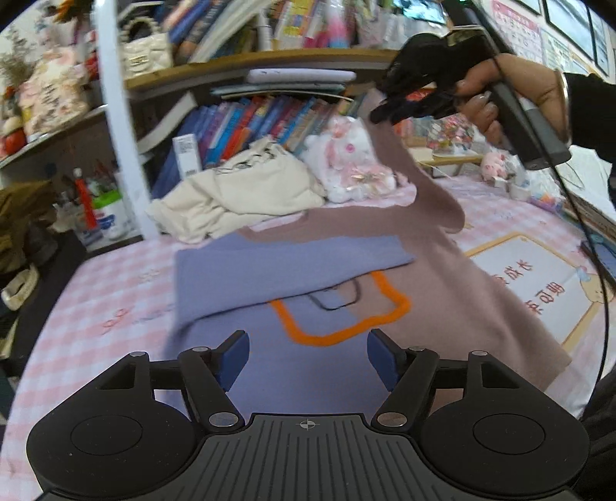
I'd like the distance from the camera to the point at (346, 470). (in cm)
4.5cm.
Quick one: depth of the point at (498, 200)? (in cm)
54.2cm.
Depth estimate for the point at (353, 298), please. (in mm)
314mm.
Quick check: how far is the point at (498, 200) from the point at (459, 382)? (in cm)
62.7cm.
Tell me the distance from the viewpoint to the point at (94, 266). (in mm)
468mm.
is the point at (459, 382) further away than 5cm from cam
Yes.
